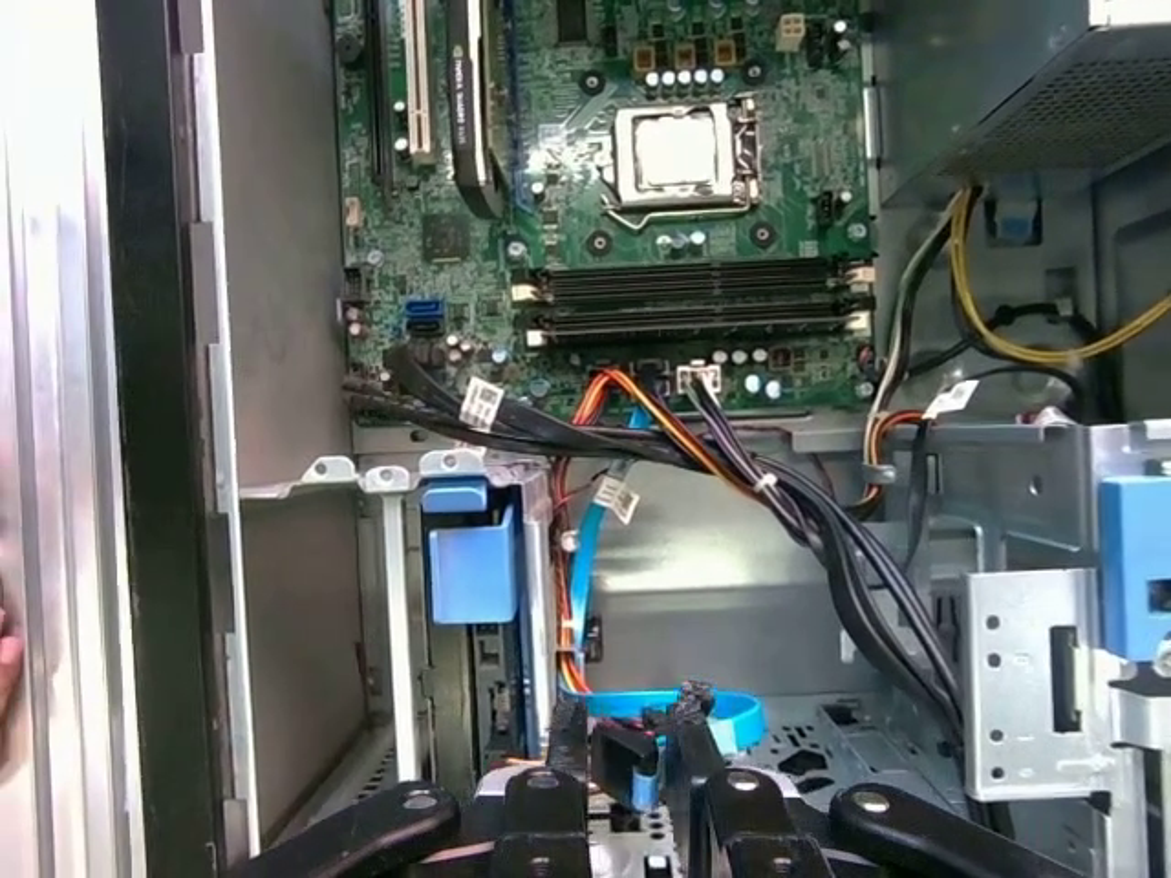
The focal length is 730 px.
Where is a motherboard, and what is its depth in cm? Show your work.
Pixel: (591, 183)
Edge pixels: (343, 207), (868, 207)
Size in the image = 868 − 343 = 525 px
Physical size ≈ 24.4 cm
Depth = focal length × physical size ÷ size in the image = 730 × 24.4 ÷ 525 = 33.9 cm
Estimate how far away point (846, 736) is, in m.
0.320
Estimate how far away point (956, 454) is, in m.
0.260
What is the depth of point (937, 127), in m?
0.281
